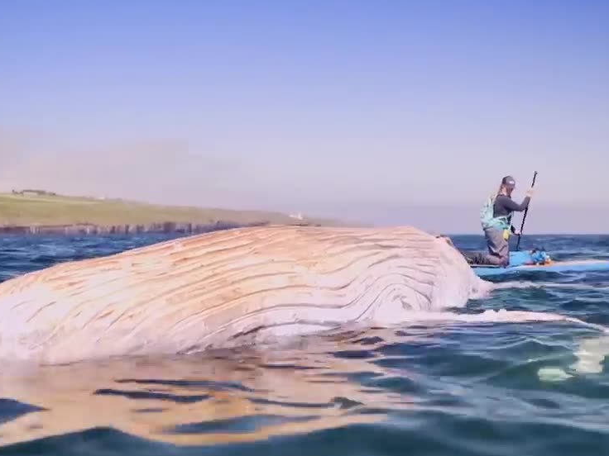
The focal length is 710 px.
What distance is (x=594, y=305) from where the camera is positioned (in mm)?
10350

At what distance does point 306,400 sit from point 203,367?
3.90 ft

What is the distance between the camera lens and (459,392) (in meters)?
4.91

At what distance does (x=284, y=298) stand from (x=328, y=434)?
2.62 m

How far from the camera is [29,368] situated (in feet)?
17.4

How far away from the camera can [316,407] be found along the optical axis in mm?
4405

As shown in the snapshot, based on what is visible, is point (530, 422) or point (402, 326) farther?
point (402, 326)

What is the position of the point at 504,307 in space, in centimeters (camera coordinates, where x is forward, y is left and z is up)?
(1006, -284, -114)

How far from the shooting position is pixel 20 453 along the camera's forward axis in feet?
11.5

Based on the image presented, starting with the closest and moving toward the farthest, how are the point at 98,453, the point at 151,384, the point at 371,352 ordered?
the point at 98,453, the point at 151,384, the point at 371,352

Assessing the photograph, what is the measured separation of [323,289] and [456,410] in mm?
2497

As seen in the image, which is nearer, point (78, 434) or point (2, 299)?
point (78, 434)

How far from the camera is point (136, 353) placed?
5.74 m

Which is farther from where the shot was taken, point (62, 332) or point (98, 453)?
point (62, 332)

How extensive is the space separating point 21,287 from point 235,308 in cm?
175

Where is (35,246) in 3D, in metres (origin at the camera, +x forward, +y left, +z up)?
(38.97, 14.87, -1.05)

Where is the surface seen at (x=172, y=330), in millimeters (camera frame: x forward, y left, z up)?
(5851, 1099, -860)

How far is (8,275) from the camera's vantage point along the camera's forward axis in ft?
52.3

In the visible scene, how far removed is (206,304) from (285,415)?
6.55 feet

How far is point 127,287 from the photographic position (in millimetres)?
5752

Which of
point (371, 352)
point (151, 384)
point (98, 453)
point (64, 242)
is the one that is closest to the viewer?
point (98, 453)

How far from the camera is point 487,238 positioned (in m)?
17.7

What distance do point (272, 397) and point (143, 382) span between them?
3.23ft
